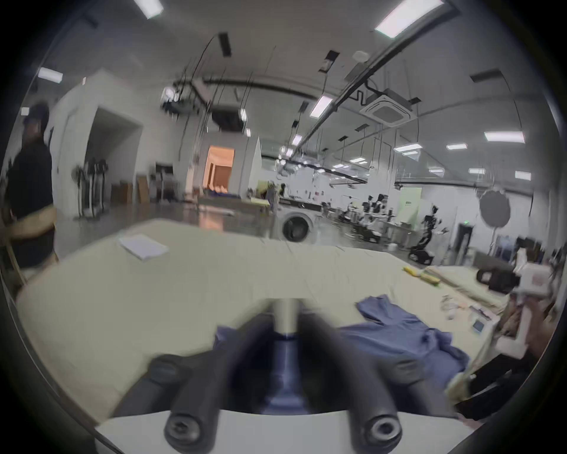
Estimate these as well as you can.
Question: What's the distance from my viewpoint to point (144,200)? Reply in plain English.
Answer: That's 3.99 m.

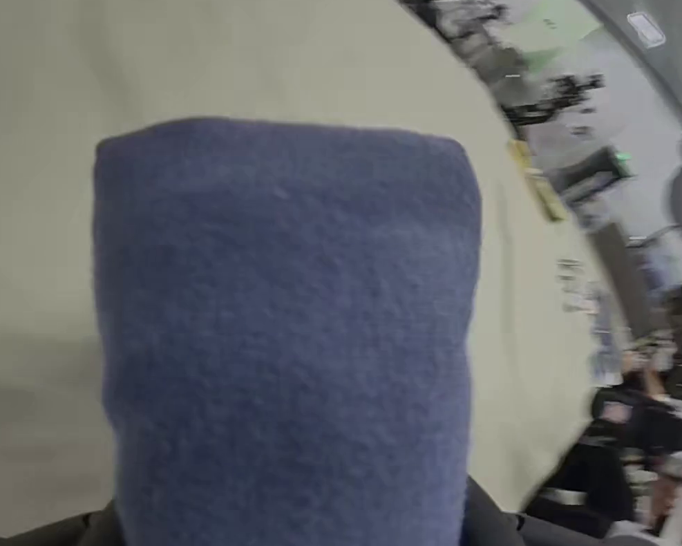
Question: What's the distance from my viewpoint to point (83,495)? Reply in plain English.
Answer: That's 0.11 m.

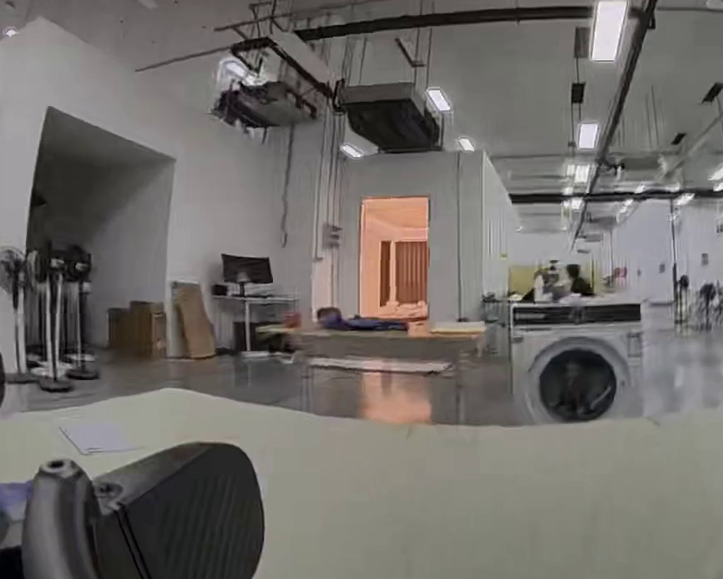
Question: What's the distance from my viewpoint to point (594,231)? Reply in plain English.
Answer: That's 7.50 m.

